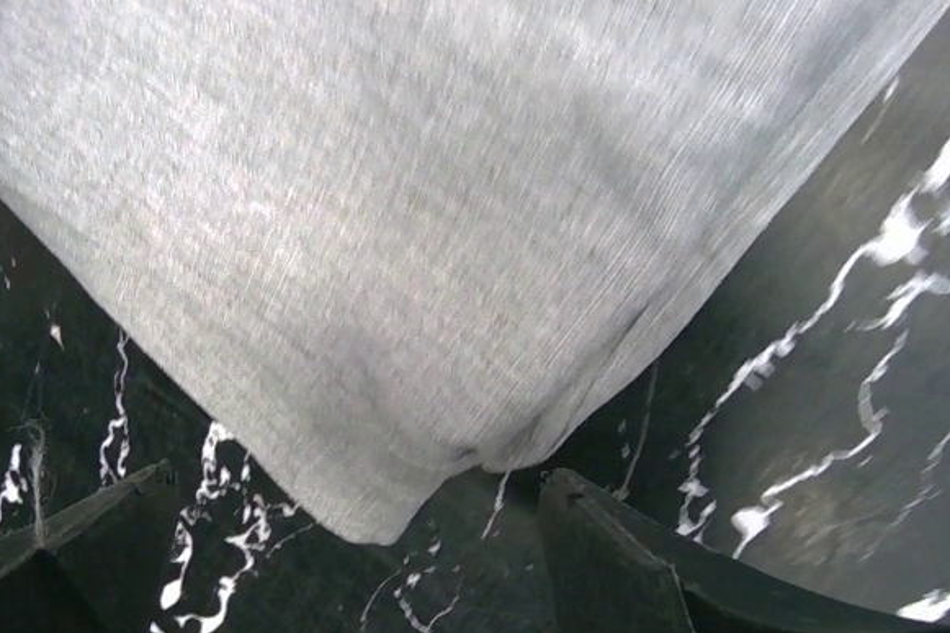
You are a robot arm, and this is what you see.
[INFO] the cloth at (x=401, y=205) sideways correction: right: 11 mm
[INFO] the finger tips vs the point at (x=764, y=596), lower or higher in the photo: higher
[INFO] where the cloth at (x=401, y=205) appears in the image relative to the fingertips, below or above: above
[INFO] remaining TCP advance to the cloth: 69 mm
